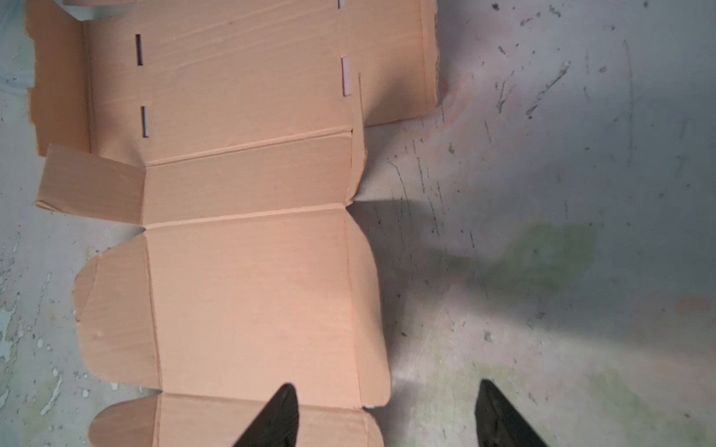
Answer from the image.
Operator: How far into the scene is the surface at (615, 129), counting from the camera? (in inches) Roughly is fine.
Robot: 5
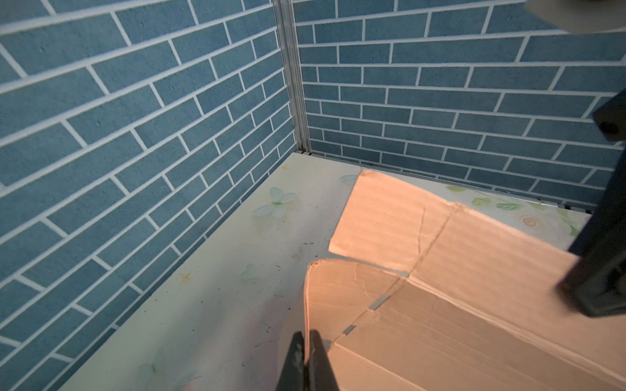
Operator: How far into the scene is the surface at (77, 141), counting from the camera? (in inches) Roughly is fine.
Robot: 12
